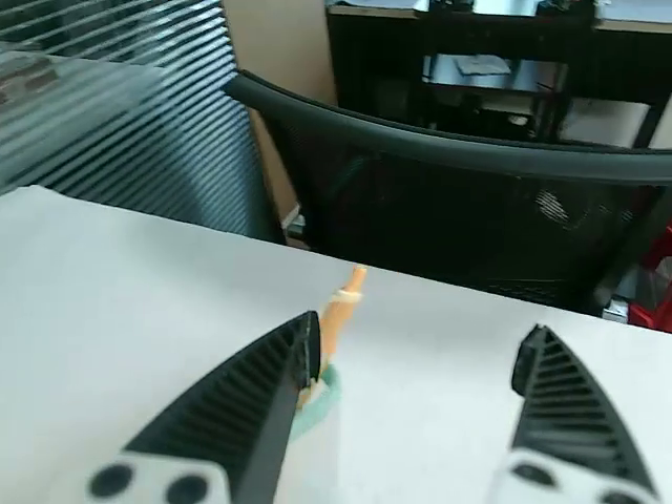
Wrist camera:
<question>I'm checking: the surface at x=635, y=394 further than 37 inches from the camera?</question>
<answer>No</answer>
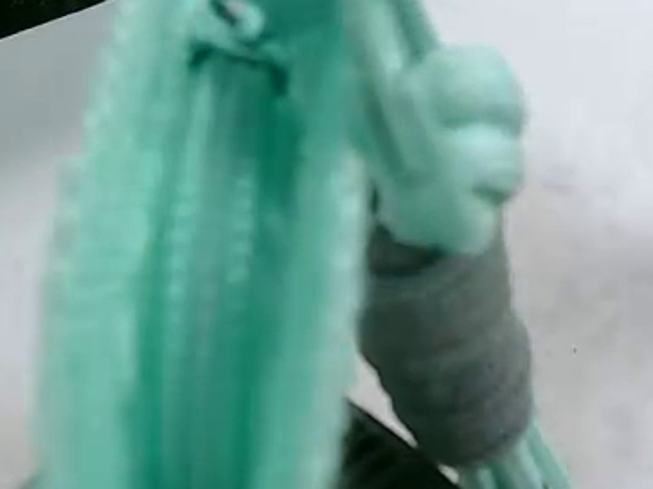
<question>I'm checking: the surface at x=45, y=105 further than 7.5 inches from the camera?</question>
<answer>Yes</answer>
